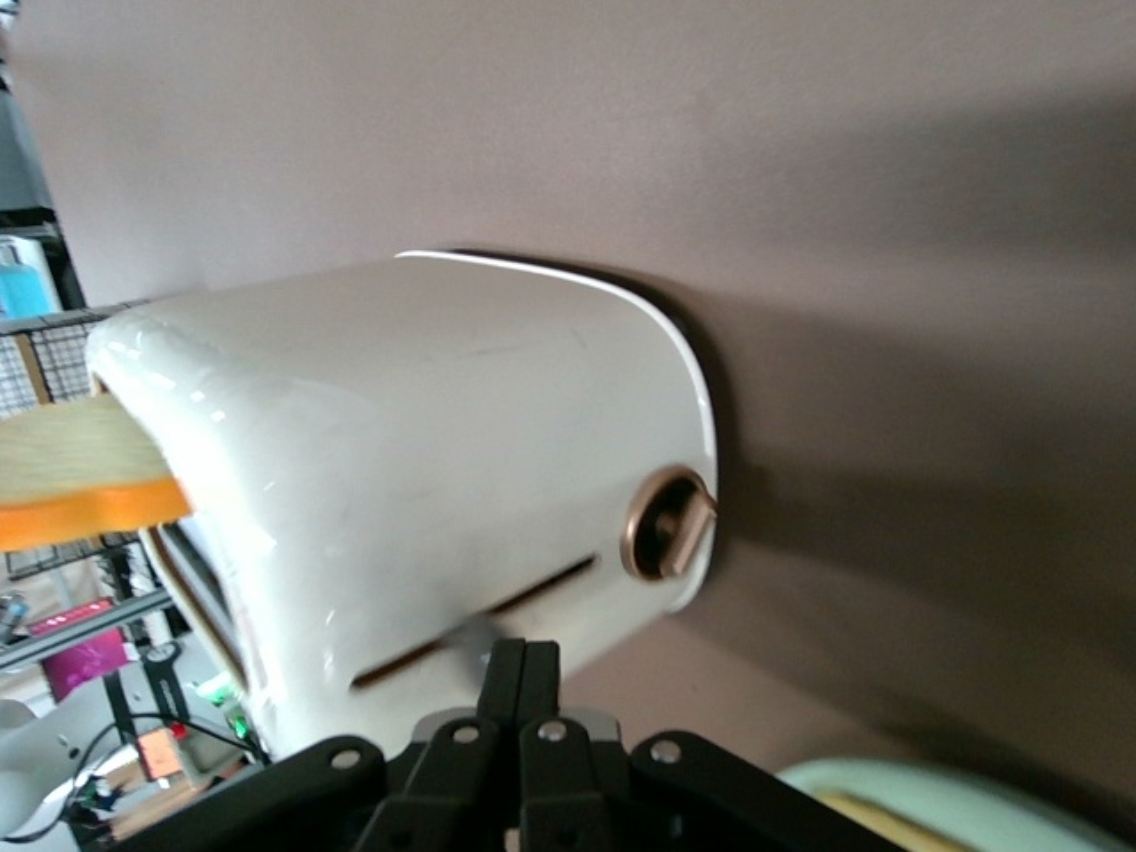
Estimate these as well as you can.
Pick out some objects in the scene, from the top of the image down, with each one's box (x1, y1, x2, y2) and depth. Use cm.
1. white toaster: [89, 252, 717, 756], 16.1 cm
2. toy bread slice: [0, 394, 190, 550], 19.5 cm

